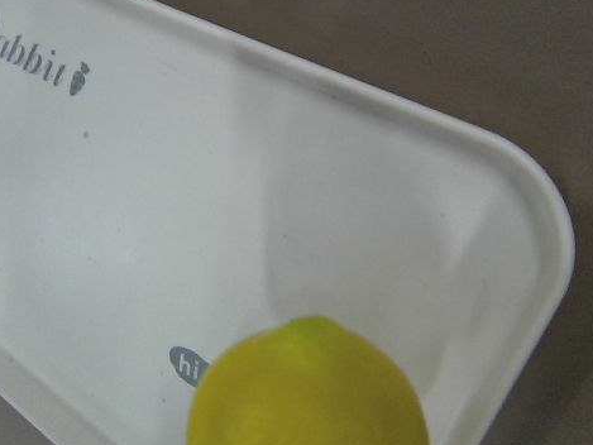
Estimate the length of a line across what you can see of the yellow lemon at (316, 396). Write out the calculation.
Actual size ≈ 5.6 cm
Endpoints: (195, 396), (416, 396)
Size in the image = 416 - 195 = 221 px
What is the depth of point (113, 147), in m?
0.24
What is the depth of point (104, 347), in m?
0.27
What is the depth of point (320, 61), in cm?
19.1
